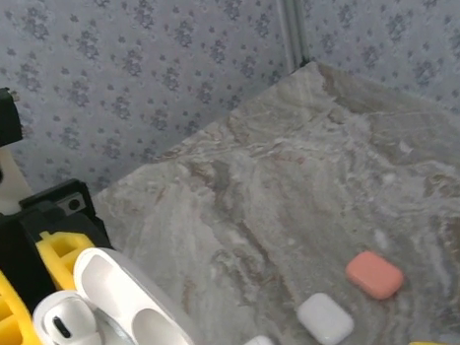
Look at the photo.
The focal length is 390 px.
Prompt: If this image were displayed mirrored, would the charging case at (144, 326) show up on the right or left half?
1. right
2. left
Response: 1

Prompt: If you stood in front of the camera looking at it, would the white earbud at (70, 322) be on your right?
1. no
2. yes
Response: 2

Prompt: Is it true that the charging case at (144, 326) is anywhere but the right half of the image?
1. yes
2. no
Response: 1

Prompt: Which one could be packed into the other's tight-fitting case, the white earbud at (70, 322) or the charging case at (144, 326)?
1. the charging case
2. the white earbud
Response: 2

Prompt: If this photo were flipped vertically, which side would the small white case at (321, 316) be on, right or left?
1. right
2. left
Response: 1

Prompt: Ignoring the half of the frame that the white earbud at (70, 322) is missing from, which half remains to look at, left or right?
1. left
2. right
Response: 1

